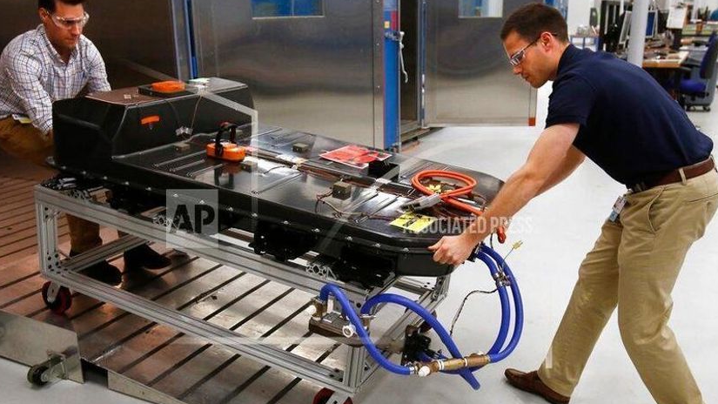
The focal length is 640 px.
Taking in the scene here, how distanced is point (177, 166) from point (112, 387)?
866 millimetres

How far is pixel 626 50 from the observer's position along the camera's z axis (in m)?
7.21

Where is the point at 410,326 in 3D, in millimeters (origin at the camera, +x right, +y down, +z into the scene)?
(169, 413, 2111)

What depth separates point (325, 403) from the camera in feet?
7.05

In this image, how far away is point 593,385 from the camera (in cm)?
243

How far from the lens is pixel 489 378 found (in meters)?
2.47

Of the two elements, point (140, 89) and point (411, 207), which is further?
point (140, 89)

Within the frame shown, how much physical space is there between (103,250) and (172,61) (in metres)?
1.32

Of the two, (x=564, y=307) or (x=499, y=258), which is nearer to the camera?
(x=499, y=258)

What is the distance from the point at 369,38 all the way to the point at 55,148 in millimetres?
2852

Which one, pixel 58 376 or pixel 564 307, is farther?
pixel 564 307

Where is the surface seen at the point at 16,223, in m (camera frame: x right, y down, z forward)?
(-1.96, 0.12, 3.64)

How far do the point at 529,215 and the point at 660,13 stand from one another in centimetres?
611

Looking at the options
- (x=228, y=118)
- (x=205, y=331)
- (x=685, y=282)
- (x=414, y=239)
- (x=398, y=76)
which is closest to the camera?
(x=414, y=239)

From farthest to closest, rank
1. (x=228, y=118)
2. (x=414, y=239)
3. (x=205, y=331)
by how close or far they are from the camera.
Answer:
(x=228, y=118), (x=205, y=331), (x=414, y=239)

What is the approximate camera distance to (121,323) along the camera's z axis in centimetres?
265

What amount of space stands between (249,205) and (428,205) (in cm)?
55

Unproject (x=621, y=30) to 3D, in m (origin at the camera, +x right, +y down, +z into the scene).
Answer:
(2.74, -1.79, 6.73)

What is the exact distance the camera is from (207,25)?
12.4 ft

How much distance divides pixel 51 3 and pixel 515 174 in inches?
79.7

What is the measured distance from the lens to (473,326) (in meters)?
2.84

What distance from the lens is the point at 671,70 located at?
7519 millimetres

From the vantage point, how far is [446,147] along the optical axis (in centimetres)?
630
